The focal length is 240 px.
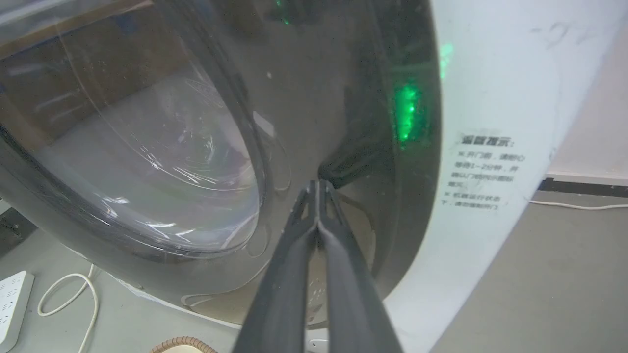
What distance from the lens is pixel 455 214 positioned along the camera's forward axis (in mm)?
146

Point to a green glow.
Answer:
[406,113]

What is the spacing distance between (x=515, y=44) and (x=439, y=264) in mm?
153

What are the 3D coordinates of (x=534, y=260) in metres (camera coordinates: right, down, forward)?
(0.536, 0.206, 0.553)

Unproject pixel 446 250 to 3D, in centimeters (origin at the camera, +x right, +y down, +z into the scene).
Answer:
(9.6, 5.4, 17.0)

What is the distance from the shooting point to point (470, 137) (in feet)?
0.378

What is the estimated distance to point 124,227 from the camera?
29.5cm

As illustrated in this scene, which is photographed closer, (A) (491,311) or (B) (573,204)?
(A) (491,311)

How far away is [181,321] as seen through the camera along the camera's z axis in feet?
1.775

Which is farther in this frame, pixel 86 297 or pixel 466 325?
pixel 86 297

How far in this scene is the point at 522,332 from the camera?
0.448 metres

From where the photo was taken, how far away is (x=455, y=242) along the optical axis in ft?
0.532

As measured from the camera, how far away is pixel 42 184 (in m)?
0.264

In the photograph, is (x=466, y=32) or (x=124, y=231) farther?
(x=124, y=231)

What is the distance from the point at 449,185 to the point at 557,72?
0.068 meters

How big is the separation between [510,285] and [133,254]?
719mm

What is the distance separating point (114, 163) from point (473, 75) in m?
0.397

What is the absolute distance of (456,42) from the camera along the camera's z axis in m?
0.094
